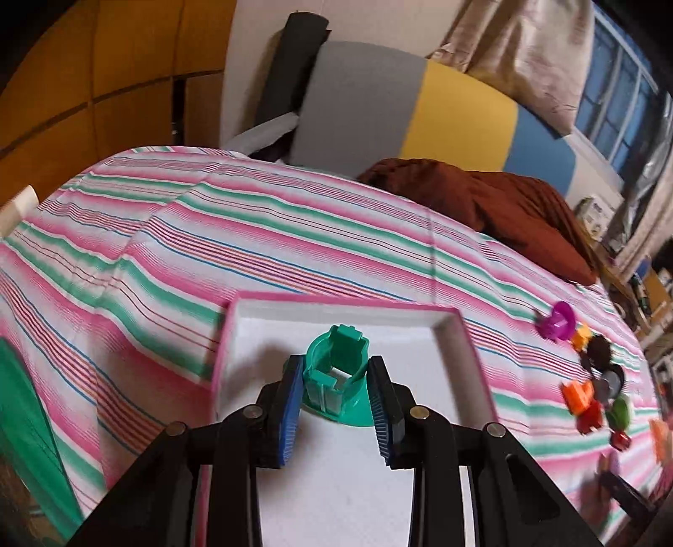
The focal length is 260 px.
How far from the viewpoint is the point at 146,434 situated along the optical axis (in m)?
0.120

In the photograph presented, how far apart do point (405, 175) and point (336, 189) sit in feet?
0.660

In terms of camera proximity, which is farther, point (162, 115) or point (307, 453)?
point (162, 115)

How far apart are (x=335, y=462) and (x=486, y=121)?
40.24 inches

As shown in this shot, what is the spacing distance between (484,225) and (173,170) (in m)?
0.566

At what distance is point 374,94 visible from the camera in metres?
0.669

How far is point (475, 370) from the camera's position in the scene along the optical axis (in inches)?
6.87

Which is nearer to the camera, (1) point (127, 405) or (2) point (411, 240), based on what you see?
(1) point (127, 405)

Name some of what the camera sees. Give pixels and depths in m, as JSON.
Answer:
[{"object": "striped bed", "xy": [269, 236], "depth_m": 0.269}, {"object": "white pink-rimmed tray", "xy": [459, 333], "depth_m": 0.202}]

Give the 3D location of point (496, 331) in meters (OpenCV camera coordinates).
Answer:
(0.178, 0.041, 0.242)

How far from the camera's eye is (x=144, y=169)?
0.341m

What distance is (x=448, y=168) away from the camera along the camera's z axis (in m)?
0.365

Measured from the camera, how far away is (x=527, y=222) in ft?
1.275

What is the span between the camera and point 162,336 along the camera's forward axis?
0.567 ft

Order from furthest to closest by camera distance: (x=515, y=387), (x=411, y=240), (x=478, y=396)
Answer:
(x=411, y=240)
(x=515, y=387)
(x=478, y=396)

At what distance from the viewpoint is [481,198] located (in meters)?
0.407

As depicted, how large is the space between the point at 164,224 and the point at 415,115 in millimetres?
828

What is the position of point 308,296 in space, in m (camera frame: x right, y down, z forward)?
(-0.019, 0.002, 0.197)
